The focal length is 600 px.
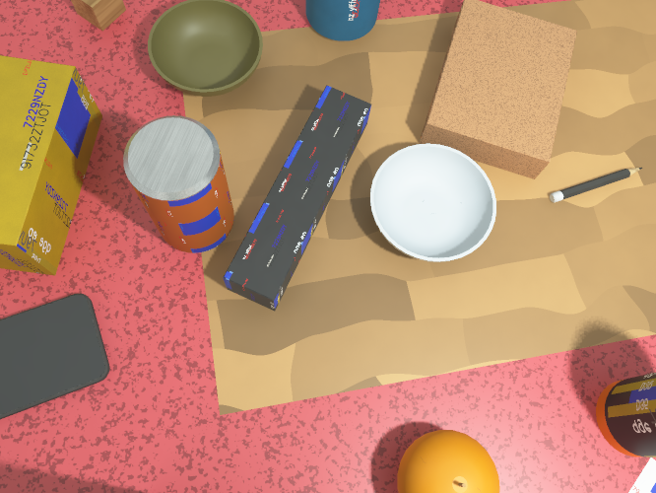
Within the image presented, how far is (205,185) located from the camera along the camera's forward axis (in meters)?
0.415

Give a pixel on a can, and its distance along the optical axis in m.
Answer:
(181,181), 0.411 m

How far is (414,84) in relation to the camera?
0.591 meters

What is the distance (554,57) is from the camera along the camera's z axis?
22.30 inches

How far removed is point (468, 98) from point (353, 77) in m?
0.117

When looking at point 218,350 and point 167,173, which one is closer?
point 167,173

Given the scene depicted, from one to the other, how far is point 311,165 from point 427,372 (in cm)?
19.9

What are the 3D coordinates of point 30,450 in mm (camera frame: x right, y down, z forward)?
(-226, 154, 464)

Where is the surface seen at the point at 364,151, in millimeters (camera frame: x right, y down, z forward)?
(35, -89, 564)

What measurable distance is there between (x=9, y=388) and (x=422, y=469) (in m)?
0.317

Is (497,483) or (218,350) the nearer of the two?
(497,483)

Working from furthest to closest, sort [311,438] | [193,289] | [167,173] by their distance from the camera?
[193,289], [311,438], [167,173]

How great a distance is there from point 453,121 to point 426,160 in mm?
42

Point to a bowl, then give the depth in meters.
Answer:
(205, 46), 0.586 meters

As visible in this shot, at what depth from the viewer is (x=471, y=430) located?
487 mm

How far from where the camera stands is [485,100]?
1.793 ft

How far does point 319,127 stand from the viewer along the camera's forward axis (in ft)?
1.727

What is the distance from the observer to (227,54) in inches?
23.02

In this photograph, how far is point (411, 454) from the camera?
0.435 meters
